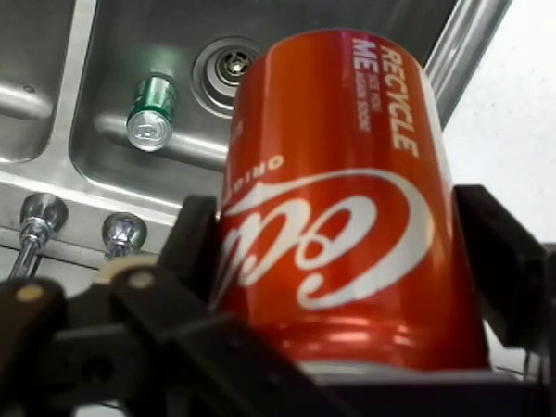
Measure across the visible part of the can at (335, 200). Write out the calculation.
Actual span ≈ 5.1 cm
Edge pixels: (221, 200), (453, 200)
Span in the image = 453 − 221 = 232 px
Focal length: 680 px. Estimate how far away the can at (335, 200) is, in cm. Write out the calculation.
Distance from the camera = focal length × actual span / span in the image = 680 × 5.1 / 232 = 14.9 cm
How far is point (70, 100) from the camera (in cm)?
77.7
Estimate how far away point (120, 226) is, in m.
0.847
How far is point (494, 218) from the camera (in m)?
0.144
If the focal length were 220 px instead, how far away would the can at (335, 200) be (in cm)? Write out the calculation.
Distance from the camera = focal length × actual span / span in the image = 220 × 5.1 / 232 = 4.8 cm
